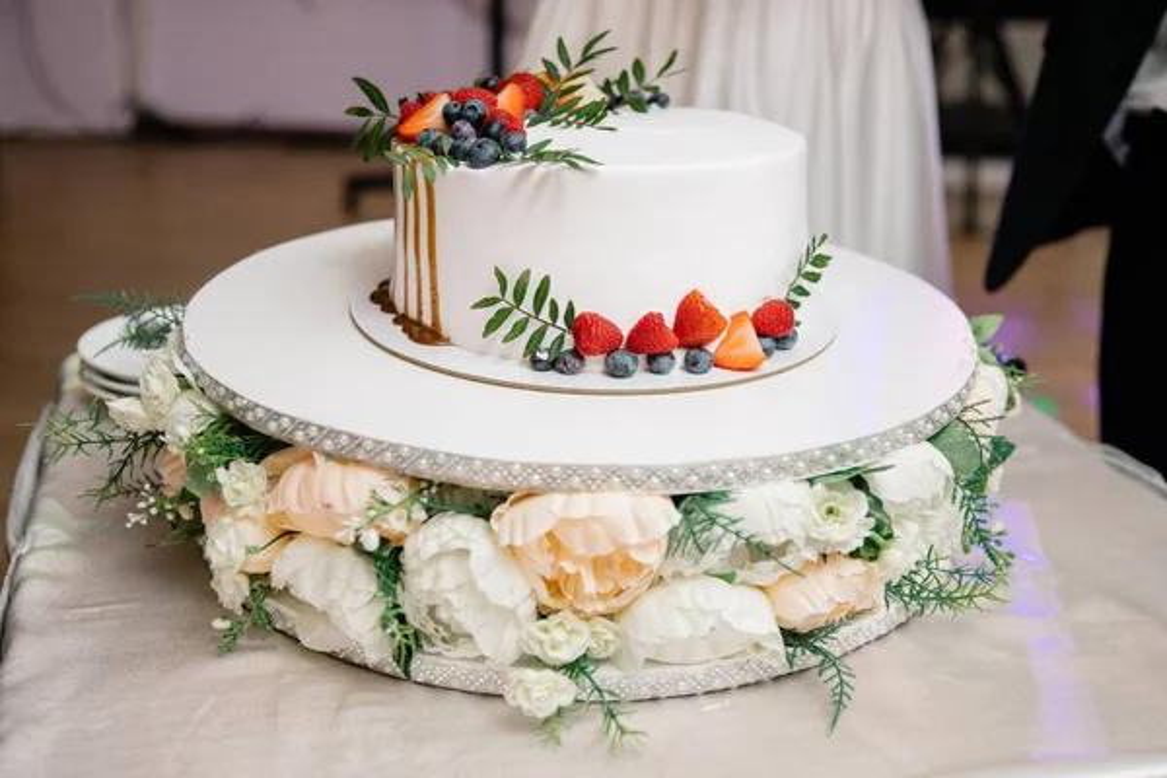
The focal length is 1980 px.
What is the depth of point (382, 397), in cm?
112.0
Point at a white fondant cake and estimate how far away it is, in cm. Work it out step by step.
Location: (609, 222)
Endpoints: (395, 261), (804, 187)
Size in pixels = sqrt((804 - 395)^2 + (261 - 187)^2) = 416 px
True size: about 24.5 cm
Depth = focal length * true size / size in pixels = 1980 * 24.5 / 416 = 116.6 cm
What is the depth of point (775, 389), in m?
1.148
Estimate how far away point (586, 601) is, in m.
1.044
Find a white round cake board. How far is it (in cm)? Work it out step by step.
Location: (568, 438)
Endpoints: (189, 356), (959, 409)
Size in pixels = sqrt((959 - 189)^2 + (409 - 356)^2) = 772 px
True size: about 43.8 cm
Depth = focal length * true size / size in pixels = 1980 * 43.8 / 772 = 112.3 cm
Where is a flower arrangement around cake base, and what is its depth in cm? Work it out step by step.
Location: (559, 545)
Endpoints: (53, 452), (1002, 576)
Size in pixels = sqrt((1002 - 53)^2 + (576 - 452)^2) = 957 px
True size: about 51.7 cm
Depth = focal length * true size / size in pixels = 1980 * 51.7 / 957 = 107.0 cm
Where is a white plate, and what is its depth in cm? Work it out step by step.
Location: (111, 354)
Endpoints: (86, 331), (141, 374)
Size in pixels = sqrt((141 - 86)^2 + (374 - 331)^2) = 70 px
True size: about 4.9 cm
Depth = focal length * true size / size in pixels = 1980 * 4.9 / 70 = 138.6 cm
